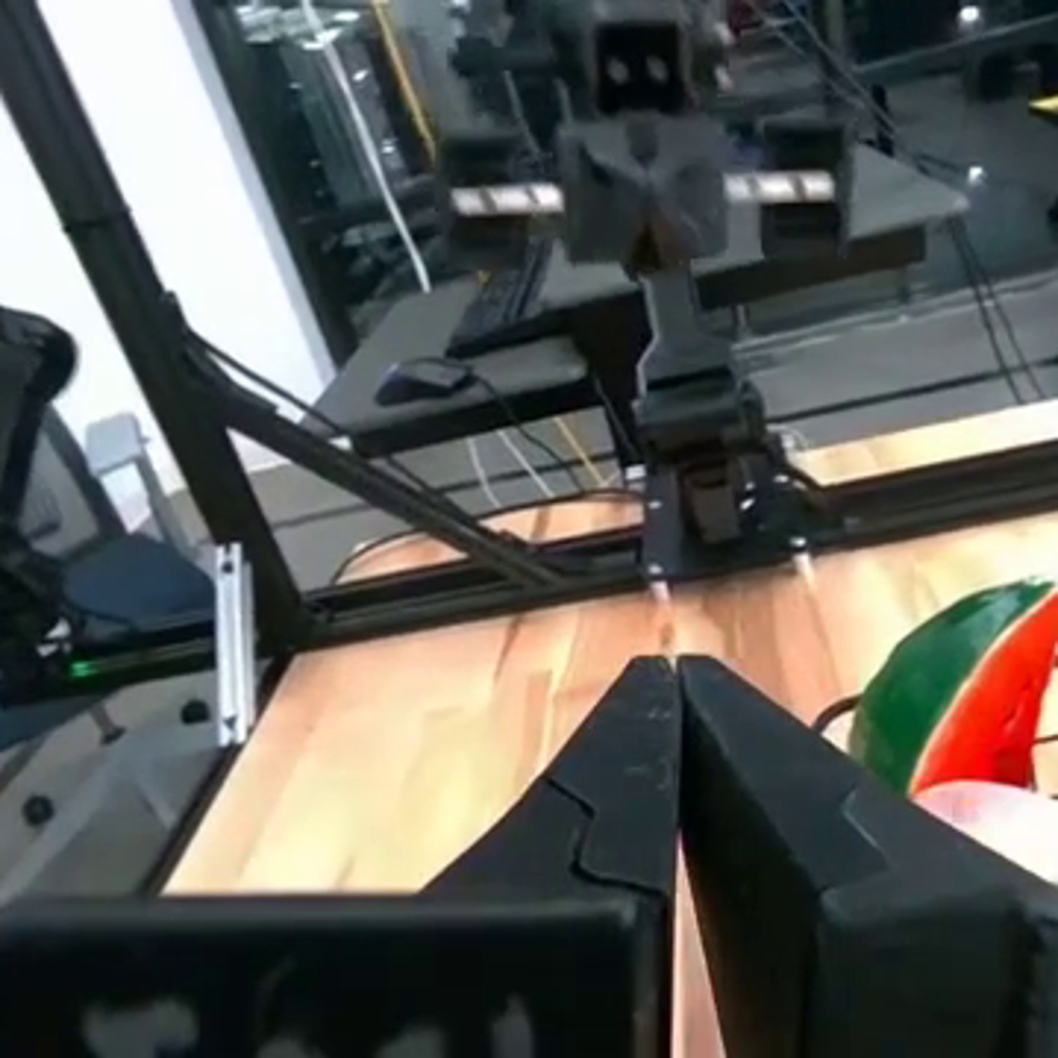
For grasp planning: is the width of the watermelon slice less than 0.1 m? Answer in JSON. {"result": true}
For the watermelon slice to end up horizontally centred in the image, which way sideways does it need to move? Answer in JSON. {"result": "left"}
